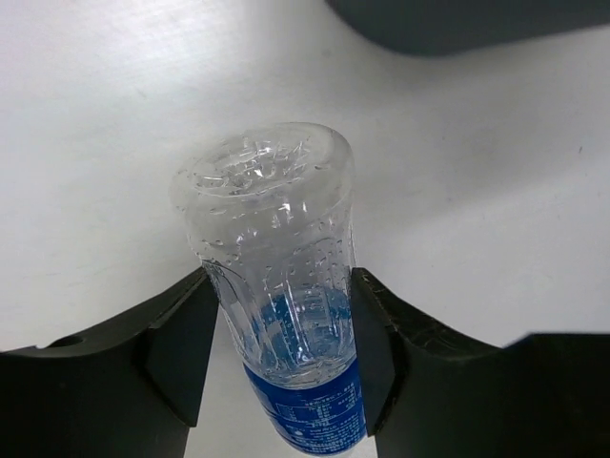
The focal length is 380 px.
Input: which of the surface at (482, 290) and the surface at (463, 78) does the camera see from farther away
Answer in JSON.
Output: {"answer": "surface at (482, 290)"}
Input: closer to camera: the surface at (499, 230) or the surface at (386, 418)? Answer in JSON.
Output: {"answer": "surface at (386, 418)"}
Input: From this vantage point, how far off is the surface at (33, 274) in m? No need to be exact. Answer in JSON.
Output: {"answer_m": 0.22}
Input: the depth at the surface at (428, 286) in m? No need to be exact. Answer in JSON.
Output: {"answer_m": 0.26}
